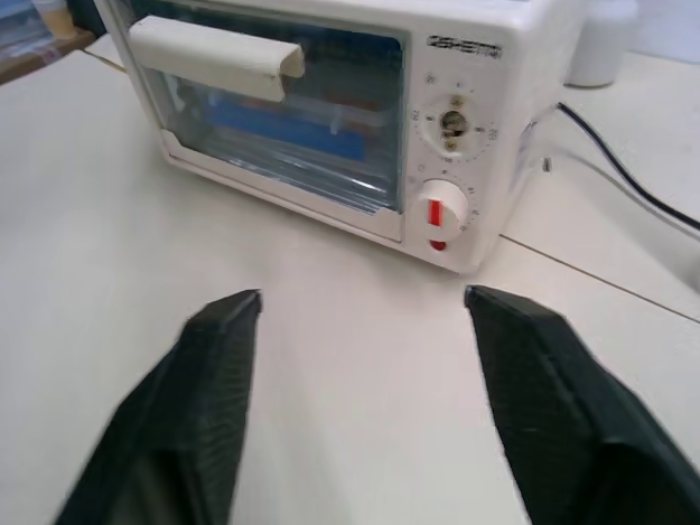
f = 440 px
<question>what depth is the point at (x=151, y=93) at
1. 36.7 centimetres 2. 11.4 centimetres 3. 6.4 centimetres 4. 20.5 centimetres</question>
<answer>1. 36.7 centimetres</answer>
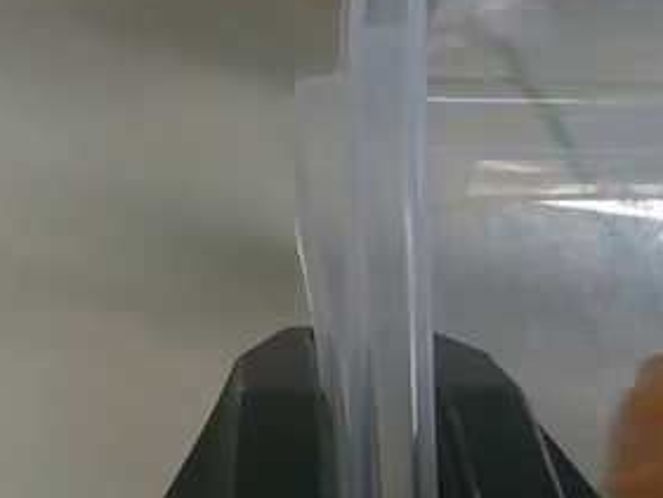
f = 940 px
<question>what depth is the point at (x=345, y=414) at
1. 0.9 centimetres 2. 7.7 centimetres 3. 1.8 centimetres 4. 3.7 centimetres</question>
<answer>2. 7.7 centimetres</answer>
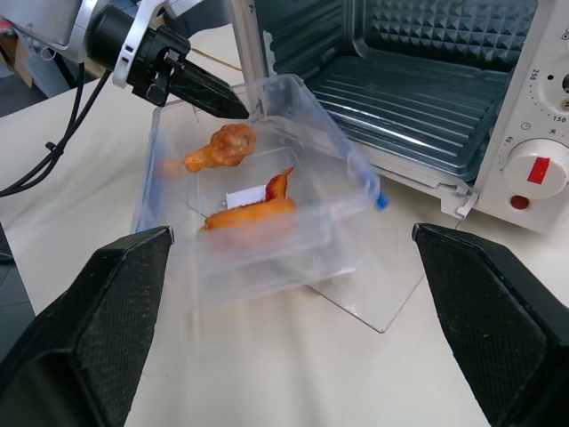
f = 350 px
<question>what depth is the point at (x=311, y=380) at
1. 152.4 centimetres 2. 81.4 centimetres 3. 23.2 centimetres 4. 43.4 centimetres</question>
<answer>3. 23.2 centimetres</answer>
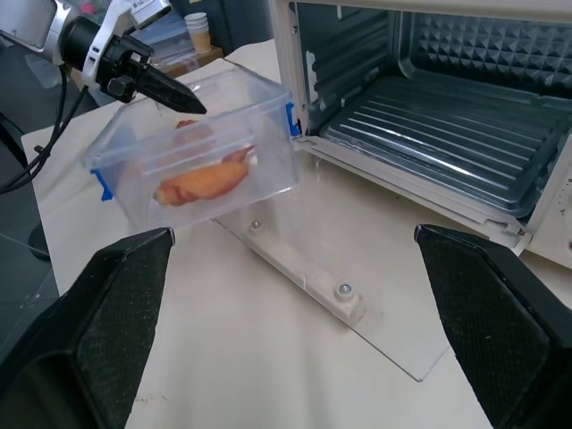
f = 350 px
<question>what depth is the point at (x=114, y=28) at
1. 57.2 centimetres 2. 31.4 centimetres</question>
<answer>2. 31.4 centimetres</answer>
